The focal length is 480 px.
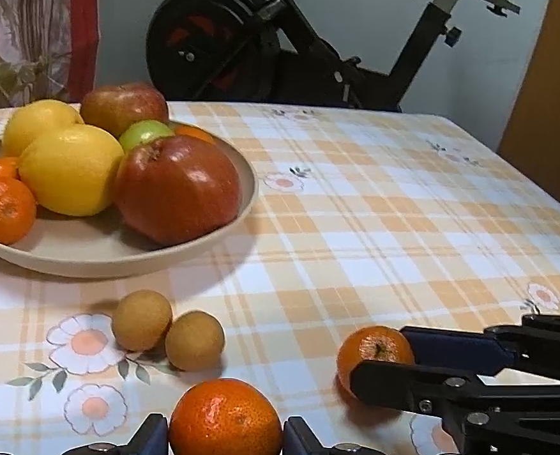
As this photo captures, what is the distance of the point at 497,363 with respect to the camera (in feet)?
0.635

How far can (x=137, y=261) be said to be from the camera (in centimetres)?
22.5

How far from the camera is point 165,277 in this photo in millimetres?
258

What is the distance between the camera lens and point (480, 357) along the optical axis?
0.648 ft

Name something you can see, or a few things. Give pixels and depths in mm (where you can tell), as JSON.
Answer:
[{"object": "round beige ceramic plate", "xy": [105, 258]}, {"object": "larger mandarin", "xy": [225, 432], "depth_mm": 137}, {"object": "black exercise bike", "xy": [297, 22], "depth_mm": 1244}, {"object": "orange-and-white checked tablecloth", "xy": [361, 213], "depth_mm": 360}, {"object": "green apple", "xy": [143, 133]}]

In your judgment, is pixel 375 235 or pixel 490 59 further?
pixel 490 59

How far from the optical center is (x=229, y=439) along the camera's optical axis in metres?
0.136

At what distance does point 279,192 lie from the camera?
361 millimetres

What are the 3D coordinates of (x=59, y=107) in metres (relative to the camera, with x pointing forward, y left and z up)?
(0.294, 0.145, 0.087)

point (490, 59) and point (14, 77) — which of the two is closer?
point (14, 77)

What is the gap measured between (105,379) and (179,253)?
0.074 m

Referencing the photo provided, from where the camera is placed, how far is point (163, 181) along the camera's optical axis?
24.0cm

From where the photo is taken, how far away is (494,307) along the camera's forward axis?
29.7 centimetres

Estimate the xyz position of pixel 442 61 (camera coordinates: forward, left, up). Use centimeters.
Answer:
(135.5, -50.4, 52.2)

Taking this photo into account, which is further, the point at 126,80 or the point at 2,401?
the point at 126,80

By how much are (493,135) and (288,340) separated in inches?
53.98

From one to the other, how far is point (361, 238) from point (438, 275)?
0.196ft

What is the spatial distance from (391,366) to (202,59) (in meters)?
1.375
